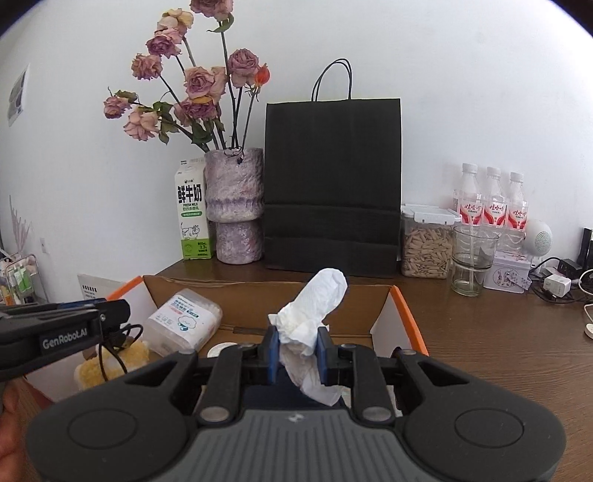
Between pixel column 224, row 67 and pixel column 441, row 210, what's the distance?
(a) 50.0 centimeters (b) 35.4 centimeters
(a) 50.0 centimeters
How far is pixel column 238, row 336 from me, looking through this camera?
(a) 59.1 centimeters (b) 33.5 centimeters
(b) 33.5 centimeters
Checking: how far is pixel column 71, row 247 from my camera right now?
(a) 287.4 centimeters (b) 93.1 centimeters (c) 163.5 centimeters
(b) 93.1 centimeters
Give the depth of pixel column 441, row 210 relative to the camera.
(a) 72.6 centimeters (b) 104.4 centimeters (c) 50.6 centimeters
(c) 50.6 centimeters
